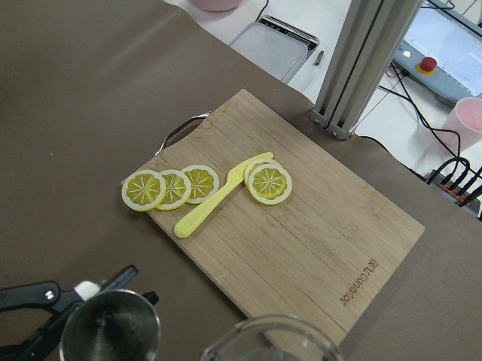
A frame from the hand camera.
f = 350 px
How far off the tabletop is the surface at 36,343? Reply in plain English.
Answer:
Relative to the tabletop, the height of the surface at 36,343 is 220 mm.
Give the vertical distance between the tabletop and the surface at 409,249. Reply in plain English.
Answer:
Measured up from the tabletop, the surface at 409,249 is at 15 mm.
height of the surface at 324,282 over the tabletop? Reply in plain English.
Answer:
Relative to the tabletop, the height of the surface at 324,282 is 16 mm.
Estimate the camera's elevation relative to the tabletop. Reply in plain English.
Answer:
The camera is 434 mm above the tabletop.
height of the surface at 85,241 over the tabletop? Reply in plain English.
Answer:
Measured up from the tabletop, the surface at 85,241 is at 0 mm.
